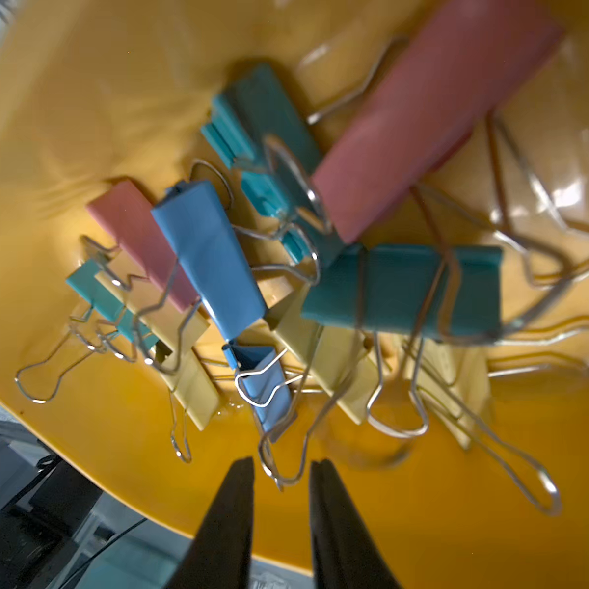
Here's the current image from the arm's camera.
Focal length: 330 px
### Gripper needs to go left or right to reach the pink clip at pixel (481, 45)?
Should be right.

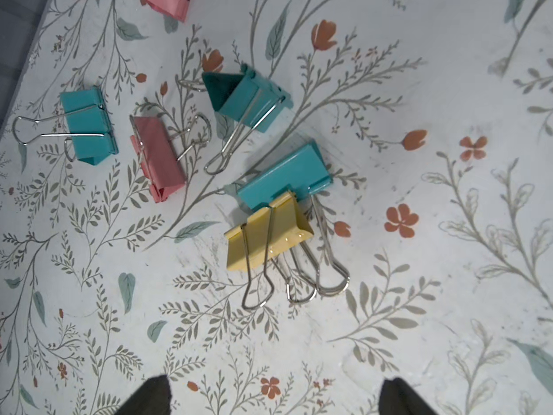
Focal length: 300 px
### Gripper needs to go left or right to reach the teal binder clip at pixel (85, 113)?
Should be left.

